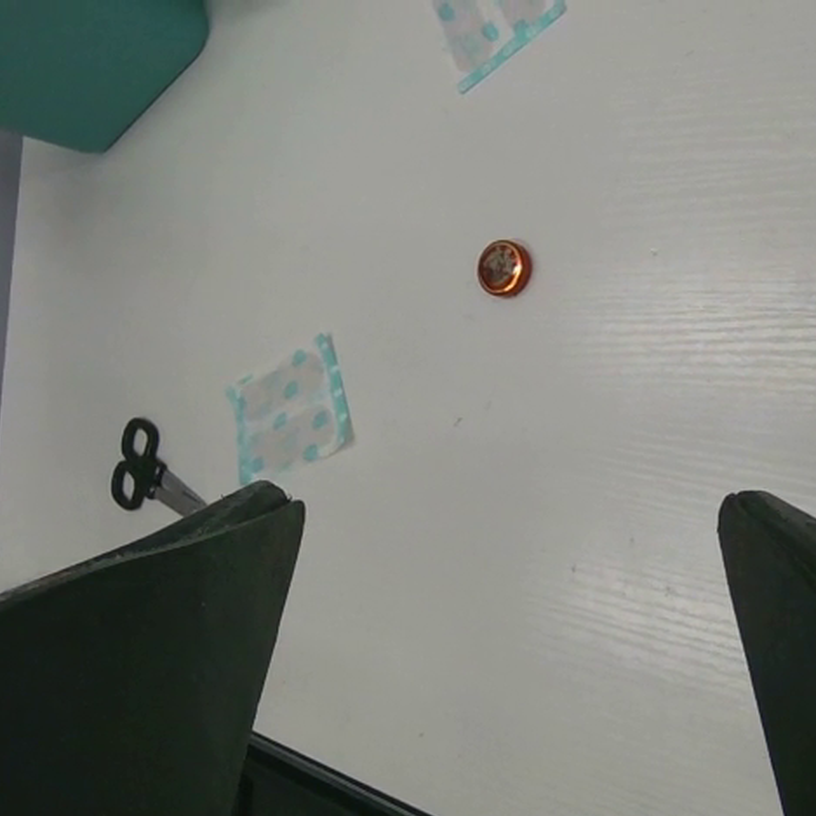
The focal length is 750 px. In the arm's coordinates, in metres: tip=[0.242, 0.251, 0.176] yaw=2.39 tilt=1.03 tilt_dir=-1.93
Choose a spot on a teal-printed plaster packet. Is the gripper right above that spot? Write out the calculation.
Teal-printed plaster packet: at (477, 51)
Where the gripper would land: (742, 479)
Offset right in the image ≈ -0.127 m
Offset up in the image ≈ 0.205 m
Image right, in the arm's axes = (cos(yaw), sin(yaw)) = (cos(2.39), sin(2.39)) = (-0.731, 0.683)
Image up, in the arm's axes = (-sin(yaw), cos(yaw)) = (-0.683, -0.731)
Move = offset right × image right + offset up × image up = -0.127 × (-0.731, 0.683) + 0.205 × (-0.683, -0.731) = (-0.047, -0.237) m
New position = tip + move = (0.242, 0.251) + (-0.047, -0.237) = (0.195, 0.014) m
Length of the move = √((-0.047)² + (-0.237)²) = 0.242 m
Lined up (within 0.02 m)? 0.242 ≥ 0.02, so no
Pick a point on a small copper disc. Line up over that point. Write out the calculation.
Small copper disc: at (501, 260)
Where the gripper would land: (742, 479)
Offset right in the image ≈ -0.108 m
Offset up in the image ≈ 0.098 m
Image right, in the arm's axes = (cos(yaw), sin(yaw)) = (cos(2.39), sin(2.39)) = (-0.731, 0.683)
Image up, in the arm's axes = (-sin(yaw), cos(yaw)) = (-0.683, -0.731)
Move = offset right × image right + offset up × image up = -0.108 × (-0.731, 0.683) + 0.098 × (-0.683, -0.731) = (0.012, -0.145) m
New position = tip + move = (0.242, 0.251) + (0.012, -0.145) = (0.254, 0.106) m
Length of the move = √(0.012² + (-0.145)²) = 0.145 m
Already lined up (within 0.02 m)? 0.145 ≥ 0.02, so no
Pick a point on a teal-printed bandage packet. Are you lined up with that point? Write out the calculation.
Teal-printed bandage packet: at (293, 413)
Where the gripper would land: (742, 479)
Offset right in the image ≈ -0.252 m
Offset up in the image ≈ 0.030 m
Image right, in the arm's axes = (cos(yaw), sin(yaw)) = (cos(2.39), sin(2.39)) = (-0.731, 0.683)
Image up, in the arm's axes = (-sin(yaw), cos(yaw)) = (-0.683, -0.731)
Move = offset right × image right + offset up × image up = -0.252 × (-0.731, 0.683) + 0.030 × (-0.683, -0.731) = (0.164, -0.194) m
New position = tip + move = (0.242, 0.251) + (0.164, -0.194) = (0.406, 0.057) m
Length of the move = √(0.164² + (-0.194)²) = 0.254 m
Lined up (within 0.02 m)? 0.254 ≥ 0.02, so no
